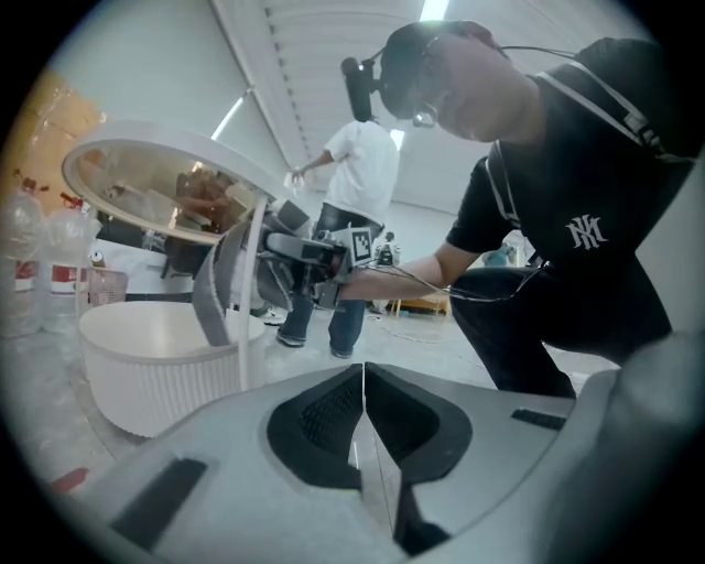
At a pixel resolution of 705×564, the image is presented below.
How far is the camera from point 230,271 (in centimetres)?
18.3

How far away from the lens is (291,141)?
8.451ft

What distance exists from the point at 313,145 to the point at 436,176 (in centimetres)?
283.7

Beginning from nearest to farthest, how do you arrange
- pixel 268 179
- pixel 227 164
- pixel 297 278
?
pixel 227 164, pixel 268 179, pixel 297 278

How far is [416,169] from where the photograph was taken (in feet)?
10.464

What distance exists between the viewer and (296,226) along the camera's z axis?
228 millimetres

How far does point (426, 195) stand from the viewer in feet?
13.386

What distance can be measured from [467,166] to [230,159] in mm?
4351

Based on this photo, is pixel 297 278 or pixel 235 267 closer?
pixel 235 267

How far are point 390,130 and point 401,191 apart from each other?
1.980m

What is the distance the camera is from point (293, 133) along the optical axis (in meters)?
2.377

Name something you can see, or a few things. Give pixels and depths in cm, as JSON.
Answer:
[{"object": "table leg", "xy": [246, 302], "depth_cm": 17.6}]

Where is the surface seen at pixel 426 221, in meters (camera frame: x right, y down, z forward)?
(1.853, -1.599, 4.052)

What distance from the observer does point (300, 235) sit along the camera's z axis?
24.0cm

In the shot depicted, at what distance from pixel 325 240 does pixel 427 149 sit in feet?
12.115

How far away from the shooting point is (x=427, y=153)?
2.682m

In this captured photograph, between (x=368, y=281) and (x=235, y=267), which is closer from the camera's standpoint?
(x=235, y=267)

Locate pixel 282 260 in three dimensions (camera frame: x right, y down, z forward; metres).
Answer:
(-0.106, -0.031, 0.225)
